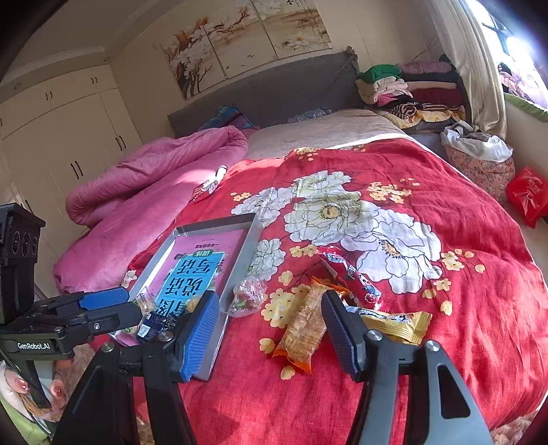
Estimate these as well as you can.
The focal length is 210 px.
Which is farther from the spot the photo was taken from, the spot at pixel (316, 352) or the spot at pixel (247, 70)?
The spot at pixel (247, 70).
distance the spot at pixel (247, 70) and the spot at pixel (428, 163)
In millimeters, please.
2184 millimetres.
Between the spot at pixel (196, 116) and the spot at pixel (281, 308), what's closest to the camera?
The spot at pixel (281, 308).
From the camera, how far is the spot at pixel (269, 330), in millimeters?
229 millimetres.
Checking: how far is the spot at pixel (428, 163) from my camera right now, in millimeters?
386 millimetres.
How far does the spot at pixel (106, 293) lie from the point of view of this shot, in millimeters?
165 millimetres.
